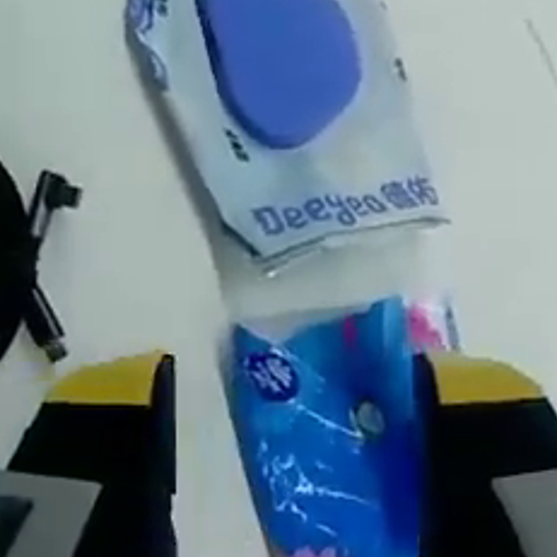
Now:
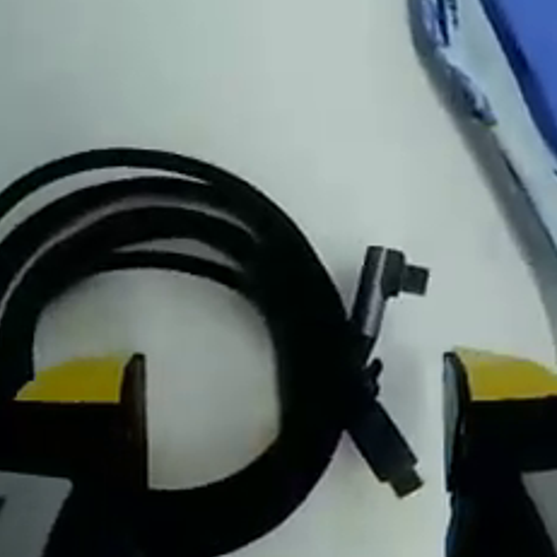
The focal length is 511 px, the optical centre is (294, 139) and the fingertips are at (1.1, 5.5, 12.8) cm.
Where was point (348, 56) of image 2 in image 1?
[68, 35]
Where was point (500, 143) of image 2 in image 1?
[169, 104]
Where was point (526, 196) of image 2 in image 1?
[185, 147]
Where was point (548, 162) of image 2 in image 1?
[221, 124]
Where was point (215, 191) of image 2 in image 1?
out of view
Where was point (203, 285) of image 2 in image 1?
out of view
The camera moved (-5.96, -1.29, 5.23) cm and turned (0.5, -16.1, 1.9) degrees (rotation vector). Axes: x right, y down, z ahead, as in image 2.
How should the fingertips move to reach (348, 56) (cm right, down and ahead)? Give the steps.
Same point in image 1: (68, 35)
Lens distortion: too large to triangulate
Estimated depth ≈ 17.5 cm
Right of the camera = (x - centre x) × depth / focal length = (348 - 294) × 17.5 / 511 = 1.8 cm
Down from the camera = (y - centre y) × depth / focal length = (56 - 139) × 17.5 / 511 = -2.8 cm
Offset = (right, down, depth) - fingertips = (1.8, -2.8, 17.5) - (1.1, 5.5, 12.8) = (0.7, -8.3, 4.7) cm
Is that point where the fingertips would close? no
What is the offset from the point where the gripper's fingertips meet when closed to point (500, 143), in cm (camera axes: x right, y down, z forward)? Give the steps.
Same point in image 1: (169, 104)
Lens distortion: too large to triangulate
Estimated depth ≈ 15.8 cm
Right of the camera ≈ 6.7 cm
Down from the camera ≈ 0.1 cm
Offset = (right, down, depth) - fingertips = (6.7, 0.1, 15.8) - (1.1, 5.5, 12.8) = (5.6, -5.4, 3.0) cm
Is that point where the fingertips would close? no
